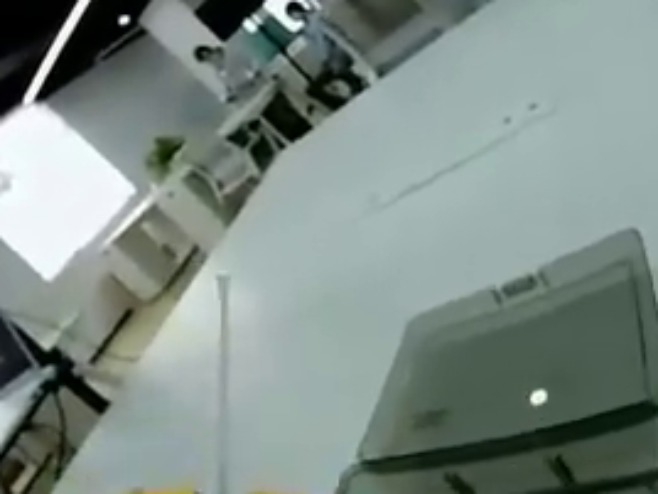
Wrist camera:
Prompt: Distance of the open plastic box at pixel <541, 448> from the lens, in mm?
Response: 197 mm

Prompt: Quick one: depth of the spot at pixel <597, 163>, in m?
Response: 0.366 m

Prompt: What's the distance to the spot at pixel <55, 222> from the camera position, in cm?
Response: 479.0 cm

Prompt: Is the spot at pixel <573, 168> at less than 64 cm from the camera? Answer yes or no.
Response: yes

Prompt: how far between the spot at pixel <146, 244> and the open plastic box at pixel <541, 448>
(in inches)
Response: 193.3 in

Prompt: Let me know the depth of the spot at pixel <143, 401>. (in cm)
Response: 67.5 cm

